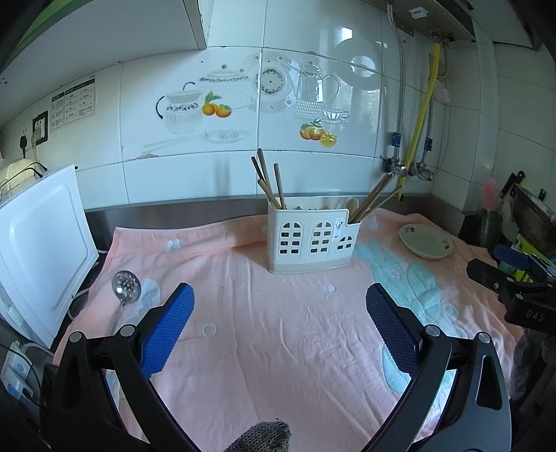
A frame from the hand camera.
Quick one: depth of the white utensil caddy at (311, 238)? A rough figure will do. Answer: about 408 mm
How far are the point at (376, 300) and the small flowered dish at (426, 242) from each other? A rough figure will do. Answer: about 600 mm
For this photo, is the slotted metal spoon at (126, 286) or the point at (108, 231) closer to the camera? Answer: the slotted metal spoon at (126, 286)
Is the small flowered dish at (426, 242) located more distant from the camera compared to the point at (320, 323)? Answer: yes
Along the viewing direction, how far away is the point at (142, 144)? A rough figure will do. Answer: about 386 mm
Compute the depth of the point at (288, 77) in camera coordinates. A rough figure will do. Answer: about 400 mm
